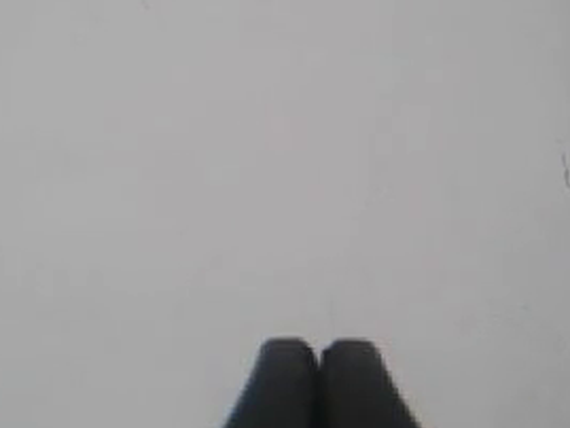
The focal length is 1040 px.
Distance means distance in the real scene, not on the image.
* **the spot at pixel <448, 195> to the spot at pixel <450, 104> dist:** 0.066 m
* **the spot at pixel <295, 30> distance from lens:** 0.519 m
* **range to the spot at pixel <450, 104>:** 0.485 m
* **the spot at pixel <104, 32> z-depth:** 0.500 m
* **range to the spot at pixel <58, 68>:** 0.474 m
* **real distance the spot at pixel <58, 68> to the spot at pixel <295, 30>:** 0.121 m
